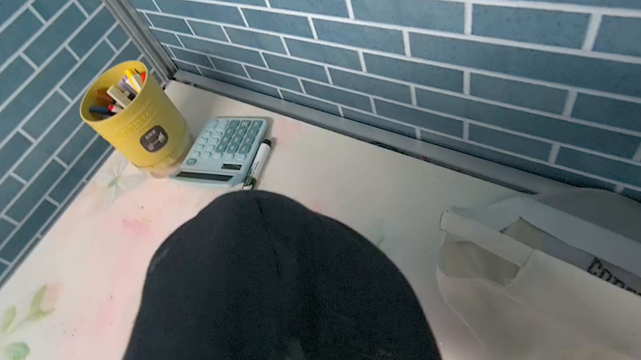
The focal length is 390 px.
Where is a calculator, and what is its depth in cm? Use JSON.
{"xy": [222, 153], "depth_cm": 61.8}
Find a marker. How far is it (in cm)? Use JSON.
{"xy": [264, 146], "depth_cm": 60.7}
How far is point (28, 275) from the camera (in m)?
0.667
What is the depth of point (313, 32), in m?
0.502
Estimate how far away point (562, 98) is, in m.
0.369
